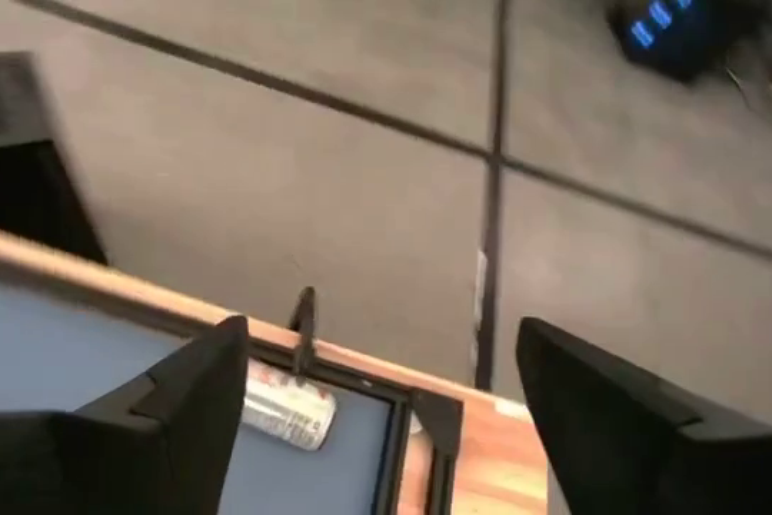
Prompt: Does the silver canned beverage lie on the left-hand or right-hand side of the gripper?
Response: left

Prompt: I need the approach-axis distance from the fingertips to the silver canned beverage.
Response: about 9.4 inches

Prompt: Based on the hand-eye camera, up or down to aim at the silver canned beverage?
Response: down

